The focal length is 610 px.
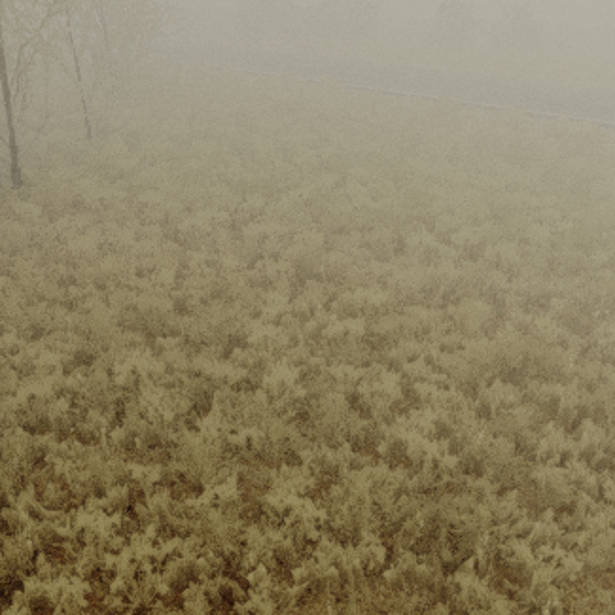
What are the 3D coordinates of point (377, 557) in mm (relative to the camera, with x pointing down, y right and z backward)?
(2224, 608, -5240)

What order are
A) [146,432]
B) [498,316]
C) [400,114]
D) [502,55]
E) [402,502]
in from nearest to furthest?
[402,502] → [146,432] → [498,316] → [400,114] → [502,55]

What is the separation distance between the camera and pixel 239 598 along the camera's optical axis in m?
4.88

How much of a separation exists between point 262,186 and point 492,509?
10884 mm

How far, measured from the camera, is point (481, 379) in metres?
7.78

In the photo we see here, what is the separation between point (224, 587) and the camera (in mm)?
5063

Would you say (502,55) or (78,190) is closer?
(78,190)

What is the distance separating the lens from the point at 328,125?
1957 centimetres

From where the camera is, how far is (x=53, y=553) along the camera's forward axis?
17.5 ft

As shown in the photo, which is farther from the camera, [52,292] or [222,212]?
[222,212]

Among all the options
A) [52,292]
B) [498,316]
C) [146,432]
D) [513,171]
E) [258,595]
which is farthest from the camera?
[513,171]

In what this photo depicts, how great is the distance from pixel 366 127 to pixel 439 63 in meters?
18.3

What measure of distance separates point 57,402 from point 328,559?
12.1 ft

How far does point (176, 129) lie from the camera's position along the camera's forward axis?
60.4 ft

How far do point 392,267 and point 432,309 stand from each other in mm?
1522

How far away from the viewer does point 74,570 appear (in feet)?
16.7

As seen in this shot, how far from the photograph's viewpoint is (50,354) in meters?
7.62

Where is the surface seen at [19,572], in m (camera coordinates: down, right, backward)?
(2.29, -2.49, -4.83)

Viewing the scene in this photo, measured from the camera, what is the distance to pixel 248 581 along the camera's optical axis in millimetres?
5236

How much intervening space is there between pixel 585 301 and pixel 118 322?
7.26 m

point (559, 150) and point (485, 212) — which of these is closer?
point (485, 212)

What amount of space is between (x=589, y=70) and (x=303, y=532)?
32919 millimetres
